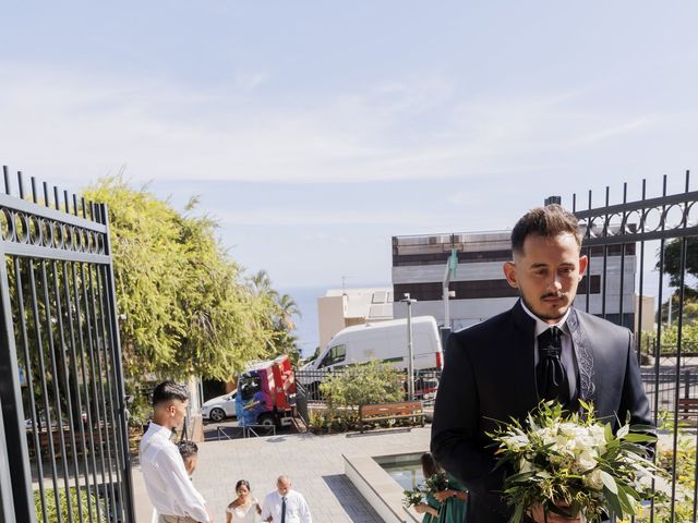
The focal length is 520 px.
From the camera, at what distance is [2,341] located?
1.89 m

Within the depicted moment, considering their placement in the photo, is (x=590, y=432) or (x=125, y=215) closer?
(x=590, y=432)

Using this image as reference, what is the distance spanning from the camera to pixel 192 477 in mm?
10219

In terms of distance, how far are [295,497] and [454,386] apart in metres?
4.74

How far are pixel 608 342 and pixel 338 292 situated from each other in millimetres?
53464

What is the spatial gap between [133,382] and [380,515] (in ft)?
21.7

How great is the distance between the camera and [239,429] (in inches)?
733

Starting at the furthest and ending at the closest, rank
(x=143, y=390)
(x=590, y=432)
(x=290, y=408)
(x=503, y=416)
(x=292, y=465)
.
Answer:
(x=290, y=408)
(x=143, y=390)
(x=292, y=465)
(x=503, y=416)
(x=590, y=432)

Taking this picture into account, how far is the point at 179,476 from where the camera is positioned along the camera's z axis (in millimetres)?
3947

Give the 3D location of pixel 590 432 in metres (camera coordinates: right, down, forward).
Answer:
(0.84, 0.60, 1.83)

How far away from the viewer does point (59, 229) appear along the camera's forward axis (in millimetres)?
2627

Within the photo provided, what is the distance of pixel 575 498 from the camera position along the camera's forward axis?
1.74m

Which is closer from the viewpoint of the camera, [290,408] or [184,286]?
[184,286]

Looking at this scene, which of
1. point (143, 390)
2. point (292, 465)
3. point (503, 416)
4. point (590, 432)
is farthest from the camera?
point (143, 390)

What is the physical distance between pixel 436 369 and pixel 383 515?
34.4ft

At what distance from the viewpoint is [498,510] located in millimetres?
2162

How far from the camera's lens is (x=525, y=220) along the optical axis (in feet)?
7.13

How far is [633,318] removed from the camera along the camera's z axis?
3150 mm

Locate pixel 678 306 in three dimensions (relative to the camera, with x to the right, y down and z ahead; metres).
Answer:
(1.58, 0.22, 2.51)

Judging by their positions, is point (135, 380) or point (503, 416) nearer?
point (503, 416)

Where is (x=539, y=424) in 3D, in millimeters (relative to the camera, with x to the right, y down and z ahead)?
(720, 616, 1981)

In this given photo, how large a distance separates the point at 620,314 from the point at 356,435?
10872 mm

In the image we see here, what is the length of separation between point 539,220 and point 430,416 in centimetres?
1272
